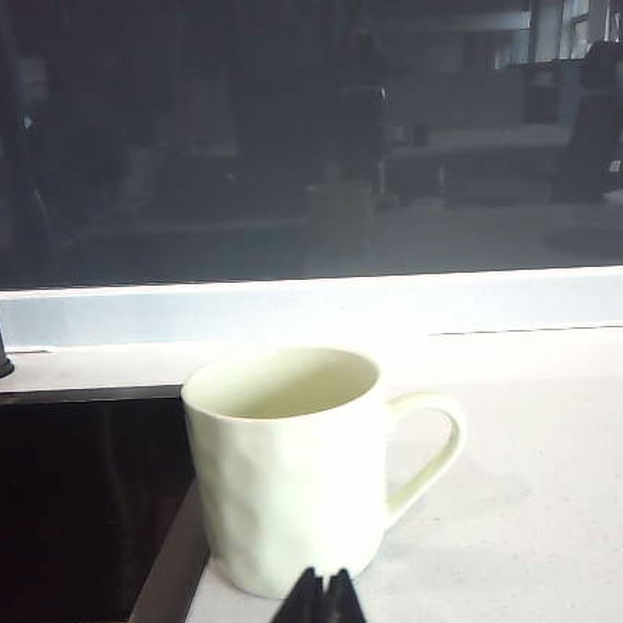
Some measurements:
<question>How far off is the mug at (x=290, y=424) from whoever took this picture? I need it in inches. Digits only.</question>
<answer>10.1</answer>
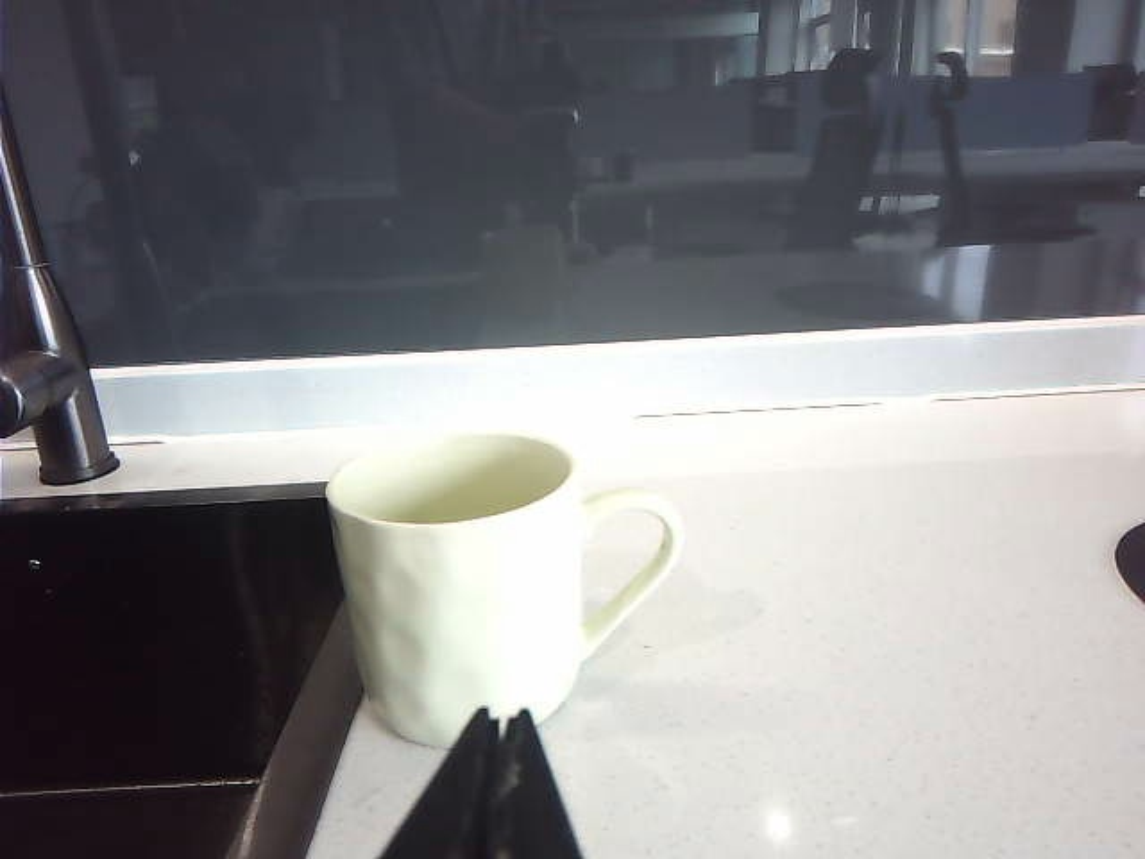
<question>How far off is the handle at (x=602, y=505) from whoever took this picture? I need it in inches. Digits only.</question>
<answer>11.8</answer>
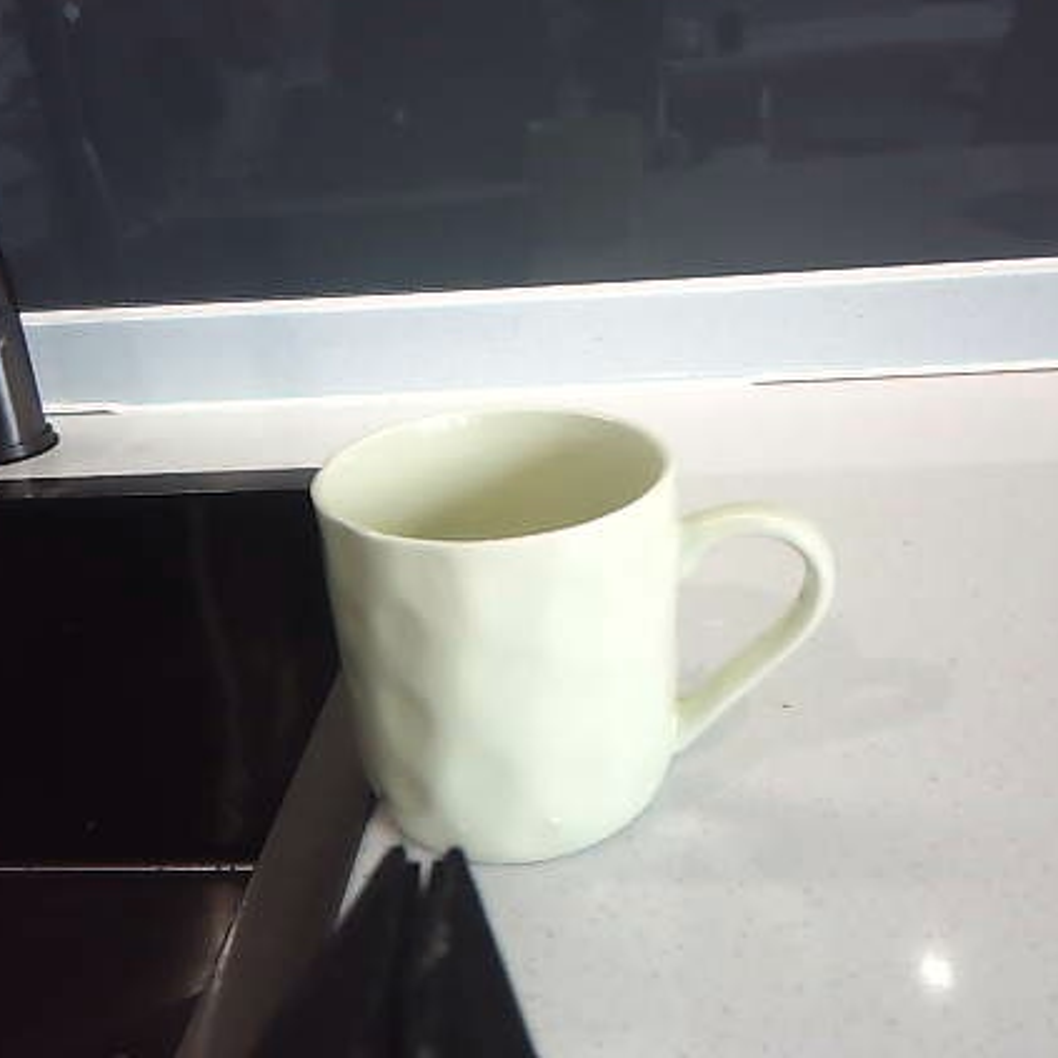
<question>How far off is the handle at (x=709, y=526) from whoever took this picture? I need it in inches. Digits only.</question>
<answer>11.2</answer>
